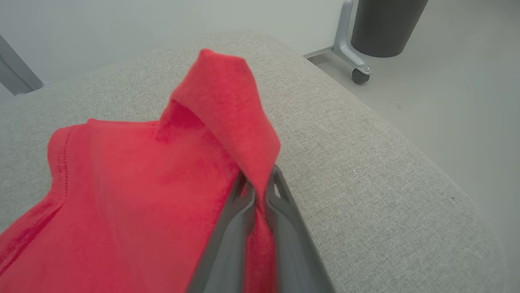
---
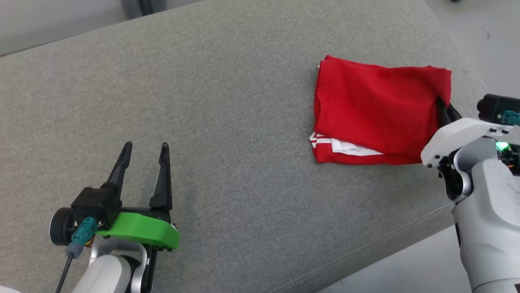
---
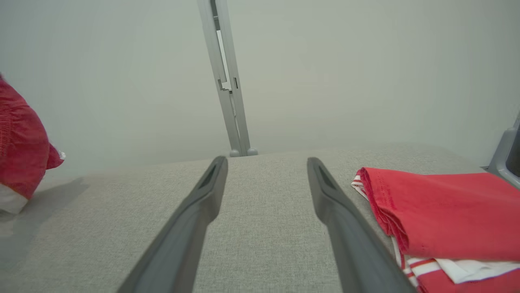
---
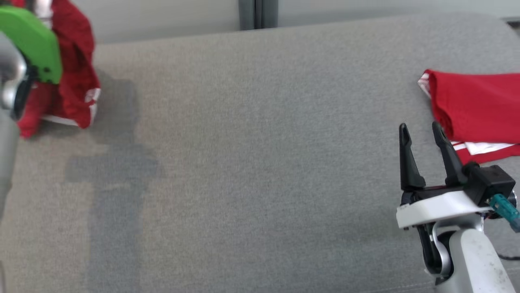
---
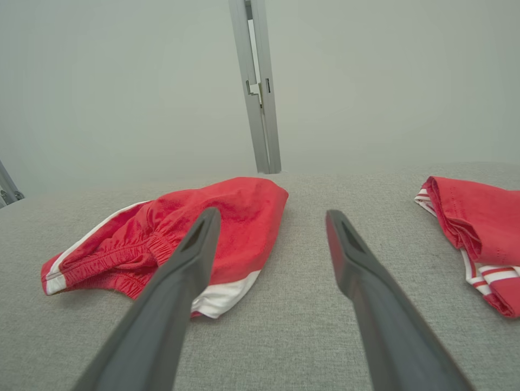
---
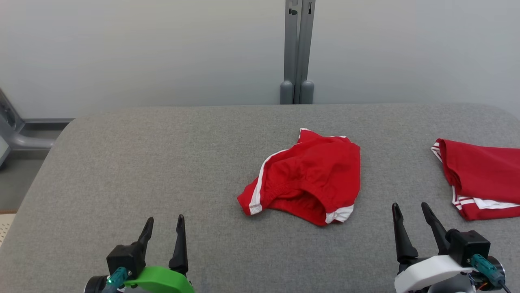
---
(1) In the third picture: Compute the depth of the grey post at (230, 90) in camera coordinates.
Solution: 67.7cm
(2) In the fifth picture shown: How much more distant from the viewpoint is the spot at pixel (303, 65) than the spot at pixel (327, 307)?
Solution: 43.1cm
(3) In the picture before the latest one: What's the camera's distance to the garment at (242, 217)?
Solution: 28.0cm
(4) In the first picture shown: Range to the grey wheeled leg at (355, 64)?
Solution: 89.1cm
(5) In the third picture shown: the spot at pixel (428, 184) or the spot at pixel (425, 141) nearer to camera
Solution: the spot at pixel (428, 184)
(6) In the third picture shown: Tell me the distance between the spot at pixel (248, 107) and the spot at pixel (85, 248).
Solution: 55.0cm
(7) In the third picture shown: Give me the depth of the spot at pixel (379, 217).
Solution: 24.7cm
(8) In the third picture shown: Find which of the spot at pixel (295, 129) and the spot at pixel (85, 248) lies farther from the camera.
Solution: the spot at pixel (295, 129)
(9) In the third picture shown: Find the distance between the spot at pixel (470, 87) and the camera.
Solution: 61.1cm
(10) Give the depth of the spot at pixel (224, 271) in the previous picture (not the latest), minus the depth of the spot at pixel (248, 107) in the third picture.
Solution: -46.6cm
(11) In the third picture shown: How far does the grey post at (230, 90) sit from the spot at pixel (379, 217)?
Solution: 56.9cm
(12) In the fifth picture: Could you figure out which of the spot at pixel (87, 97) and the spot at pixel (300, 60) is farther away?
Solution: the spot at pixel (87, 97)
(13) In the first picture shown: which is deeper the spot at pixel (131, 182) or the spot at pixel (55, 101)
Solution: the spot at pixel (55, 101)
